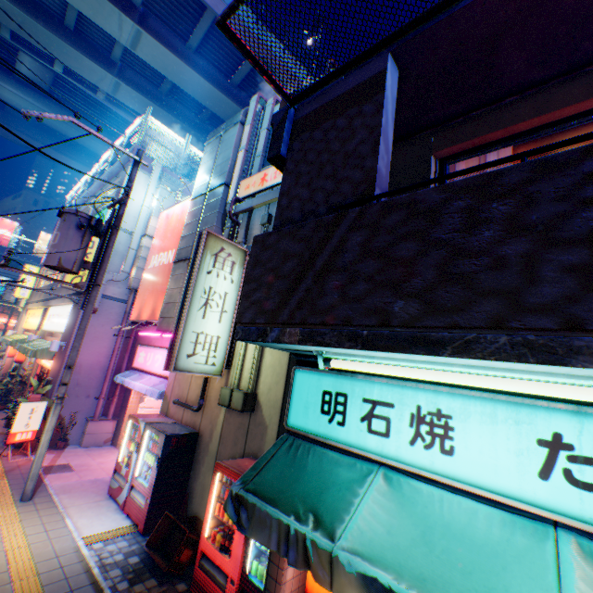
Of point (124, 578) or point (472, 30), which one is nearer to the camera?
point (472, 30)

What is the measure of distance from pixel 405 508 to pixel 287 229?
275 cm

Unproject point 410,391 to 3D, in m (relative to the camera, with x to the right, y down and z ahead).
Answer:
(1.10, 0.91, 2.84)

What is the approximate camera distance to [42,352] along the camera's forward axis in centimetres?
1195

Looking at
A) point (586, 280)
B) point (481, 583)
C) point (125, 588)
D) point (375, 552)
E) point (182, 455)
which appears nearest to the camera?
point (586, 280)

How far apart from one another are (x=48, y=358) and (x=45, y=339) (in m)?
4.83

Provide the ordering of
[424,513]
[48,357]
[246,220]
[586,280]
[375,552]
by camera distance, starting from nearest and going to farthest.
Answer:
[586,280] < [375,552] < [424,513] < [246,220] < [48,357]

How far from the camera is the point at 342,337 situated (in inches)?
92.3

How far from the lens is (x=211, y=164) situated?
35.8 ft

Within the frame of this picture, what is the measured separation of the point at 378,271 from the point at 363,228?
43cm

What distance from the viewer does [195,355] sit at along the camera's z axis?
6797mm

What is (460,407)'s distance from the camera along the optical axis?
2549 mm

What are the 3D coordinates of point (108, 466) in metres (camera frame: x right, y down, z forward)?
(-6.21, 5.63, 9.81)

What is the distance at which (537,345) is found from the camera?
61.4 inches

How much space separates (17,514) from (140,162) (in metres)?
9.55

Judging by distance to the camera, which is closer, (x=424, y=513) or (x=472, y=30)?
(x=424, y=513)

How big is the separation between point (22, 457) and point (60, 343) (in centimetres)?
397

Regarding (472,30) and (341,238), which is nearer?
(341,238)

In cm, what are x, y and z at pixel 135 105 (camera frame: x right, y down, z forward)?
(-1331, -1584, 2455)

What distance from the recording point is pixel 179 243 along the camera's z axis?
11352 mm

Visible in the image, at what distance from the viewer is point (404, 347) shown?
2.00 m

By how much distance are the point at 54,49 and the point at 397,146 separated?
29.2 metres

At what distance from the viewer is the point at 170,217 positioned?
12.7m
